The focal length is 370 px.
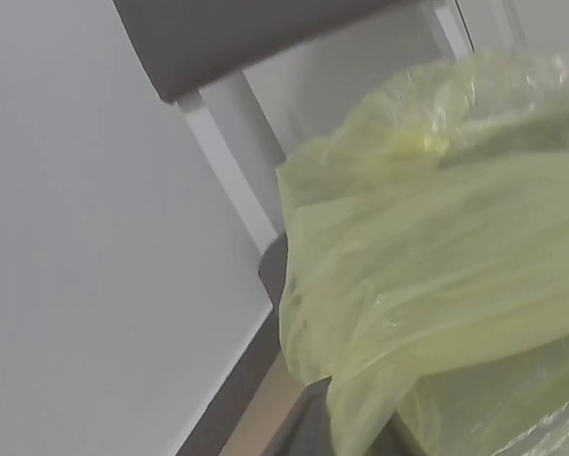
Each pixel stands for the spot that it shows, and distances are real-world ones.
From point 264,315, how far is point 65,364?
477 millimetres

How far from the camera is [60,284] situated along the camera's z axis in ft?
1.871

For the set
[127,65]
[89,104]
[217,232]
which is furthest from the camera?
[217,232]

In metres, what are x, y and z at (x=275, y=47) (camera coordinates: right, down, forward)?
(-0.013, -0.184, 0.359)

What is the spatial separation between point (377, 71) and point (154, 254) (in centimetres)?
52.6

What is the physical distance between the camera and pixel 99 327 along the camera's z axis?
61.1 centimetres

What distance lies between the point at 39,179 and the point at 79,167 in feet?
0.247

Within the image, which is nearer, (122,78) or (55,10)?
(55,10)

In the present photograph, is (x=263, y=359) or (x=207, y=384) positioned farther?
(x=263, y=359)

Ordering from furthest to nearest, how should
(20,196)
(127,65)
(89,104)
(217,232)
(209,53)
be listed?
(217,232) > (127,65) > (89,104) > (20,196) > (209,53)

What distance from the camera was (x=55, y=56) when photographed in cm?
58.4

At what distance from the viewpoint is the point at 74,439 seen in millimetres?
534

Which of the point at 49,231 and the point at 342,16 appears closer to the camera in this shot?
the point at 342,16

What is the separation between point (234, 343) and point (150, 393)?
227mm

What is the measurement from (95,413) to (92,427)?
0.024m

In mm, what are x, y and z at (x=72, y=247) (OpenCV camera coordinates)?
(-356, 37, 594)

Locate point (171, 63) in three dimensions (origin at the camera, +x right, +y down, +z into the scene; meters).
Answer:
(-0.110, -0.151, 0.327)

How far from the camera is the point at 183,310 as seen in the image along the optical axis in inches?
29.57

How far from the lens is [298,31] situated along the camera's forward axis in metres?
0.354

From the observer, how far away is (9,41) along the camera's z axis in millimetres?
517

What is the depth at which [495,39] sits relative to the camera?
43.3 centimetres

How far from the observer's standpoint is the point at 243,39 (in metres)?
0.339

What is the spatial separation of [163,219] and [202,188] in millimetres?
128
